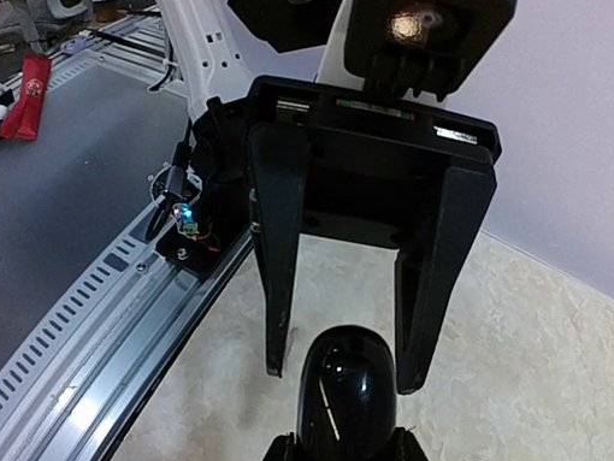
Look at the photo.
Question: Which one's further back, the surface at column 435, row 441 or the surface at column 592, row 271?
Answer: The surface at column 592, row 271.

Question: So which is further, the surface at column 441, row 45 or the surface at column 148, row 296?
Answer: The surface at column 148, row 296.

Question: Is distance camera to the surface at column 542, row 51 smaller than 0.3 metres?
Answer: No.

